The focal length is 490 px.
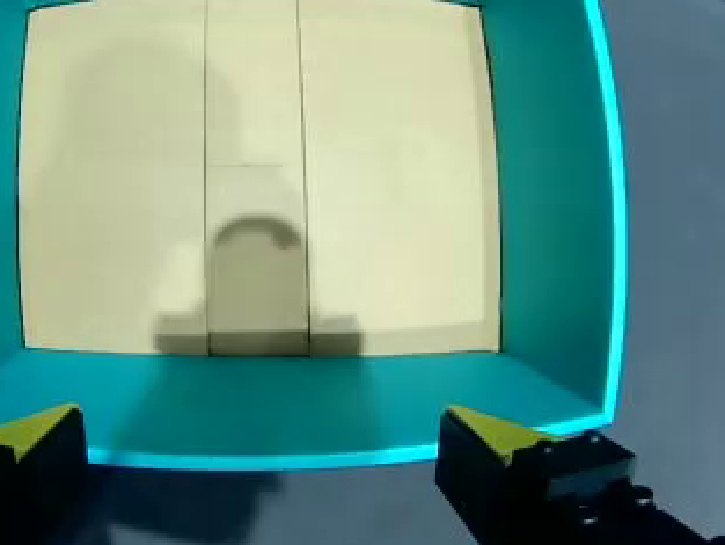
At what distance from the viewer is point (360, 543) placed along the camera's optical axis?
364 millimetres

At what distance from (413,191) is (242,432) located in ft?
0.659

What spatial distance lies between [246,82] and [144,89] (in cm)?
7.2

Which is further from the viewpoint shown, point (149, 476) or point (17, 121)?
point (149, 476)

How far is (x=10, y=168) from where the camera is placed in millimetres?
276

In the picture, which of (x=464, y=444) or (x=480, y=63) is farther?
(x=480, y=63)

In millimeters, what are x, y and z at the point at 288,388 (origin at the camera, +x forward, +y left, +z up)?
(275, 41, -67)

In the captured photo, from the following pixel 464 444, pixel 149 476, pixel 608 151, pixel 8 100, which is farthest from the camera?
pixel 149 476

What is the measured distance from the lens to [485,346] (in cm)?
35.6

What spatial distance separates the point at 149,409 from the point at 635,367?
40.5 centimetres

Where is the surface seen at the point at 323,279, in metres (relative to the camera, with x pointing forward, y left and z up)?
(0.331, 0.027, -0.005)

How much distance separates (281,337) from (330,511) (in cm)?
15.1

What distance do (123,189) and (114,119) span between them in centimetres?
5.1

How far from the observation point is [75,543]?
31.9cm

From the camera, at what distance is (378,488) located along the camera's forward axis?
361mm

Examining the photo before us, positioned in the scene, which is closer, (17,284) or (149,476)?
(17,284)

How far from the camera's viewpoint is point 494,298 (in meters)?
0.357

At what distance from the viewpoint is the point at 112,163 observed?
0.980 feet

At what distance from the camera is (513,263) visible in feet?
1.116

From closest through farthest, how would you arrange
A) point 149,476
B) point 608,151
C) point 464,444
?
point 464,444 → point 608,151 → point 149,476

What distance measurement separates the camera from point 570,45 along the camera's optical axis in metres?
0.238

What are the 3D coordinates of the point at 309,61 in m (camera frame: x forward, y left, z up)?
(0.318, 0.034, 0.147)

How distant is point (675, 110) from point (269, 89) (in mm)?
385
